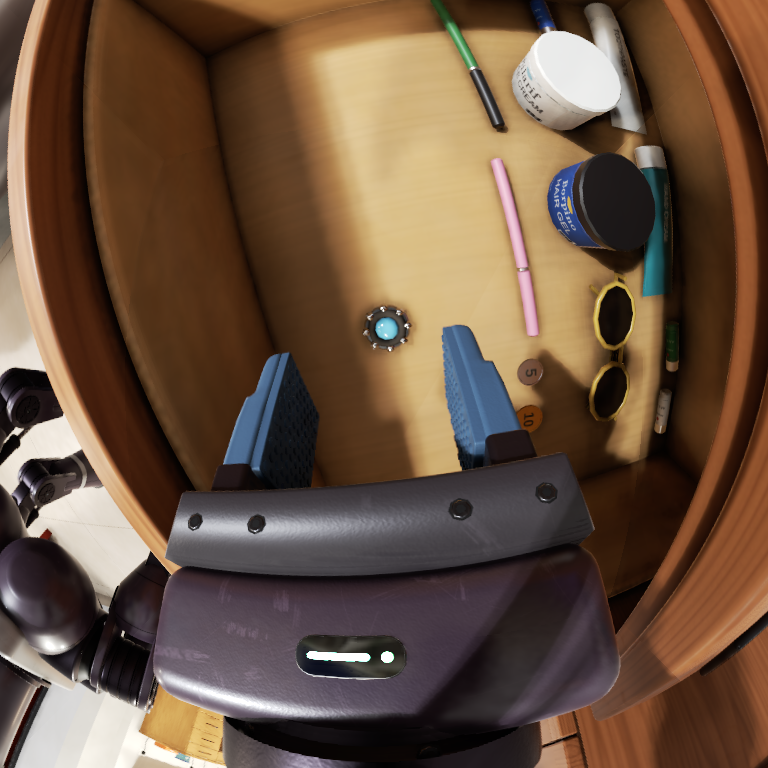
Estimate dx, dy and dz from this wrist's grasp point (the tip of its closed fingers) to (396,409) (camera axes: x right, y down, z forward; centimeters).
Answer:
(1.4, 2.4, 13.6)

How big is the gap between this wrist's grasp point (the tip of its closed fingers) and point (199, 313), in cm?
10.4

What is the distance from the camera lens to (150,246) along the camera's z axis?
0.118 meters

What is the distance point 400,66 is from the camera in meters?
0.161

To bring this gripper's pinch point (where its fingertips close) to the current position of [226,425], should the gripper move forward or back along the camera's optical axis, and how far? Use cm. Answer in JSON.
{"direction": "forward", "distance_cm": 3.4}

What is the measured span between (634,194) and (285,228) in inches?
9.63

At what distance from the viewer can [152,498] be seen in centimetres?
11.0

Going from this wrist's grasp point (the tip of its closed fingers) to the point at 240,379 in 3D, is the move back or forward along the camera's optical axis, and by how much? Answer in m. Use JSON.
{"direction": "forward", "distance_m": 0.059}

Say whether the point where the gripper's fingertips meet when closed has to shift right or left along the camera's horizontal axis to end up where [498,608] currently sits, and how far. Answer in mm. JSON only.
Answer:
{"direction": "right", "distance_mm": 23}

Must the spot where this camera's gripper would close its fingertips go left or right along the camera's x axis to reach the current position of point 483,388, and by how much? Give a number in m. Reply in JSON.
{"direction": "right", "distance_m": 0.032}

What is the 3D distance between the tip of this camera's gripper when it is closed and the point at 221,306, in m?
0.115

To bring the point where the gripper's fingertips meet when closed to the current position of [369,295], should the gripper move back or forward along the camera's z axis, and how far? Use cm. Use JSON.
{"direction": "forward", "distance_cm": 10.1}

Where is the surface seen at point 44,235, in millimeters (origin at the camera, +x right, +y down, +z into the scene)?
(-125, -55, 65)

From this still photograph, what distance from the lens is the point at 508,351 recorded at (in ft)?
0.805

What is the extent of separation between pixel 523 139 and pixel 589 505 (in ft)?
1.063

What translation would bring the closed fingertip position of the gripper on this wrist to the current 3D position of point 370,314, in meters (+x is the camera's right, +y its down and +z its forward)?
(-0.005, -0.046, 0.099)

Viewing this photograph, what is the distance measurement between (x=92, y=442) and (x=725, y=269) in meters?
0.410

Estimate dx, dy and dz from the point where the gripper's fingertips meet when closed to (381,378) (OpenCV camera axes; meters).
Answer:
(0.002, -0.001, 0.125)

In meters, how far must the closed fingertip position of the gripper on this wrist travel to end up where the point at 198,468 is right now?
0.092

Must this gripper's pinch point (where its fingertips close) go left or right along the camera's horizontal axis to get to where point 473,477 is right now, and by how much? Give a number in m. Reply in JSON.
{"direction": "right", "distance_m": 0.022}
